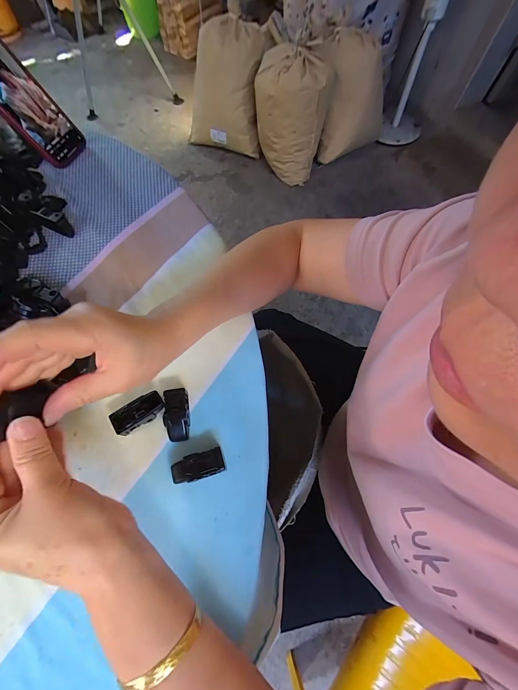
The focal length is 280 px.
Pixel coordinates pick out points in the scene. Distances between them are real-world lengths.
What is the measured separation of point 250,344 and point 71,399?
178mm

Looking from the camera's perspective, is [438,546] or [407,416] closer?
[438,546]

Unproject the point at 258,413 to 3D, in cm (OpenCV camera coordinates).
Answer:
(0.0, 7.1, 27.7)

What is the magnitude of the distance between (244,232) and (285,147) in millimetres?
494

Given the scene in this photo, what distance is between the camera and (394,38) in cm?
177.7

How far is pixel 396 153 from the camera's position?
1836mm

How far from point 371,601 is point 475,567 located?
0.379m

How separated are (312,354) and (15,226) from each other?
1.765ft

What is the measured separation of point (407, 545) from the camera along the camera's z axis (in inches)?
7.60

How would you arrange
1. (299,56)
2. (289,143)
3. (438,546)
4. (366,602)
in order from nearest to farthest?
(438,546) < (366,602) < (299,56) < (289,143)

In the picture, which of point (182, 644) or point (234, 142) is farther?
point (234, 142)

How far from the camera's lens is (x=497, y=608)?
140 millimetres

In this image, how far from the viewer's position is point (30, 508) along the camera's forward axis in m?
0.151

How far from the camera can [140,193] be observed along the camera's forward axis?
42.3 centimetres

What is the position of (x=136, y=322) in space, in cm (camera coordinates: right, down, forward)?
(-9.2, -1.5, 20.9)

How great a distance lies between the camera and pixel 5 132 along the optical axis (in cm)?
43.9

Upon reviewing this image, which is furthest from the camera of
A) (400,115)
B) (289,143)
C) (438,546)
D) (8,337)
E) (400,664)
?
(400,115)

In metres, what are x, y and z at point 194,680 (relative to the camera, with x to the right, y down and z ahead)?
(-0.038, 0.198, 0.153)

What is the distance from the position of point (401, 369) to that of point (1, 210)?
0.510m

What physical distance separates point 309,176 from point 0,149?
167.3cm

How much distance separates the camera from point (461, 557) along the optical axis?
16.4 cm

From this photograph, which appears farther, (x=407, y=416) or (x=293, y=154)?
(x=293, y=154)

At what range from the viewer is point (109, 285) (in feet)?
1.115
